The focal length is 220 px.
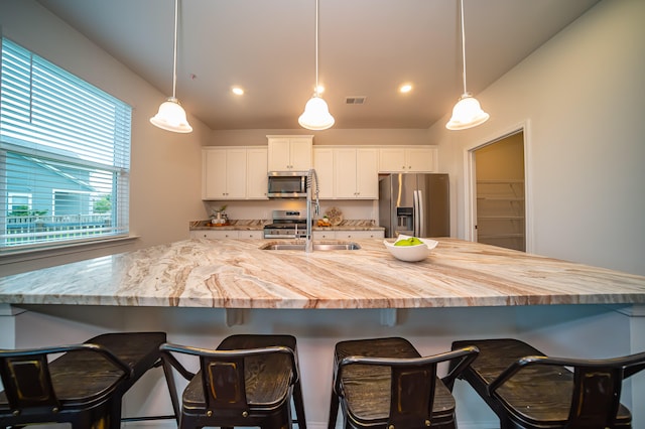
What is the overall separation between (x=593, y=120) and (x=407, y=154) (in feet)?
7.01

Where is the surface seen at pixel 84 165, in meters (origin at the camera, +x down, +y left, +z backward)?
(-0.44, 2.13, -1.94)

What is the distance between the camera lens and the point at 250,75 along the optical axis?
7.86 ft

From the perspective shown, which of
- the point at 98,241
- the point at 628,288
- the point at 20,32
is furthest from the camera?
the point at 98,241

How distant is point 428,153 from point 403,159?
0.44 m

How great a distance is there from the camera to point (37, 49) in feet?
5.26

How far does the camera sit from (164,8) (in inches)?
64.2

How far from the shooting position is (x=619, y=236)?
149cm

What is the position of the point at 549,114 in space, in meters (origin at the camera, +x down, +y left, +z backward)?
(-0.89, -2.02, -1.93)

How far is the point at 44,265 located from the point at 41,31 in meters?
1.76

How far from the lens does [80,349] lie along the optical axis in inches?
21.7

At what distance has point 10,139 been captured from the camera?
1.49 meters

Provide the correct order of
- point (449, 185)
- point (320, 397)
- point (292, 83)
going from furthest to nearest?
point (449, 185) → point (292, 83) → point (320, 397)

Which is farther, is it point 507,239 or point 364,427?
point 507,239

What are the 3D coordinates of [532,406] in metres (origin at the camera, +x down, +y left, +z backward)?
(0.57, -0.62, -0.64)

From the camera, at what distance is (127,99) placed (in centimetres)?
229

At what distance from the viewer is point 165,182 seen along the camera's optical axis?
283 cm

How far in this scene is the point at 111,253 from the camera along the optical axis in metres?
2.15

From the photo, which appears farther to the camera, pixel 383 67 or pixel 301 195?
pixel 301 195

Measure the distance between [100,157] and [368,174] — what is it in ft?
10.8

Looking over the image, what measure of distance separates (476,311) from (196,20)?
2742mm

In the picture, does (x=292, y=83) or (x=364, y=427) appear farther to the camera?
(x=292, y=83)

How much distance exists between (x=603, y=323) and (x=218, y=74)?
10.9 ft
